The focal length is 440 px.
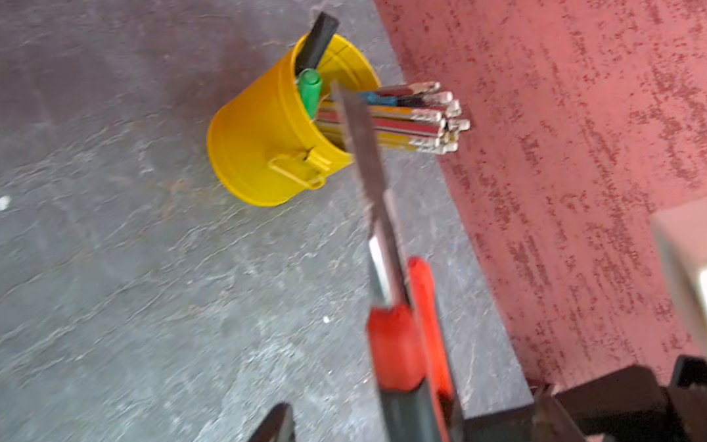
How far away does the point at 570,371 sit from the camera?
0.632 m

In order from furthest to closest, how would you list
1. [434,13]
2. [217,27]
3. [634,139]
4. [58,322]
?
[434,13] > [634,139] > [217,27] > [58,322]

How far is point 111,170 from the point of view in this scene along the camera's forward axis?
0.320 m

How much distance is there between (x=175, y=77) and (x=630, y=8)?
1.573 feet

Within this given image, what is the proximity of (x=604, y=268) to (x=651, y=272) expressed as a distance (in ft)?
0.182

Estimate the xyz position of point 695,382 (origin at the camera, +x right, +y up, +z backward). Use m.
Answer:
(0.124, -0.055, -0.151)

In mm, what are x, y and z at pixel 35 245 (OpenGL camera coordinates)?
(-178, -10, -284)

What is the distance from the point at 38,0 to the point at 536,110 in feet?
1.674

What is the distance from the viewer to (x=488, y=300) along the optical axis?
0.593 m

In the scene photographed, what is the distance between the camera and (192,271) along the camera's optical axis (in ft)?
1.116

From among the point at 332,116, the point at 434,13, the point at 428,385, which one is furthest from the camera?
the point at 434,13

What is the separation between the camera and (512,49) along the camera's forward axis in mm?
550

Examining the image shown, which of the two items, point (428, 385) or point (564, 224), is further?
point (564, 224)

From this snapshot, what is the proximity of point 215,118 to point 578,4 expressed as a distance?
0.431 m

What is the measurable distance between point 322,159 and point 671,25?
422mm

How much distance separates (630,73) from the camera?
469mm

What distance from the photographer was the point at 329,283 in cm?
42.0

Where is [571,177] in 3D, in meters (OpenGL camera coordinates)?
(0.288, 0.053, -0.548)

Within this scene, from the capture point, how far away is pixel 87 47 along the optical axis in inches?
12.90

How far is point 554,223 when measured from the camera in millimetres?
581

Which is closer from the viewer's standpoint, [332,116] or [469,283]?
[332,116]

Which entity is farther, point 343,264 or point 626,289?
point 626,289

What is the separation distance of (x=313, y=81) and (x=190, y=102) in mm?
138
